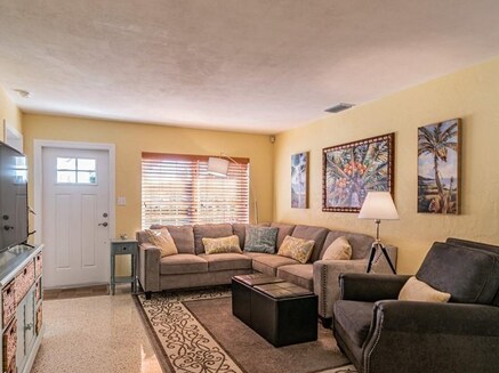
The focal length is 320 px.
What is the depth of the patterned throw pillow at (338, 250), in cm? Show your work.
Edges: (322, 255), (352, 255)
Actual size ≈ 31.7 cm
Apparent size = 352 - 322 = 30 px
Depth = focal length * actual size / apparent size = 320 * 31.7 / 30 = 338.1 cm
